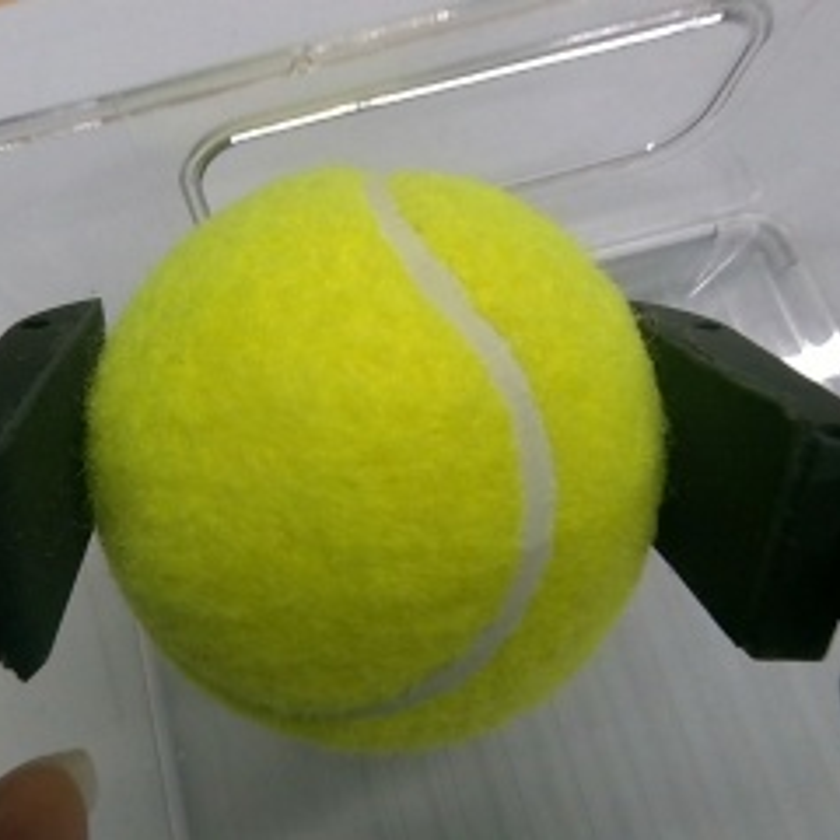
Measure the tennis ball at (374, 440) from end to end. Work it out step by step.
Real size ≈ 6.4 cm
Opposite edges: (359, 747), (388, 177)
Size in the image = √((388 - 359)² + (747 - 177)²) = 571 px
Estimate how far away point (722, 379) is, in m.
0.085
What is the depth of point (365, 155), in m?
0.175
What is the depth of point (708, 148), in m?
0.168
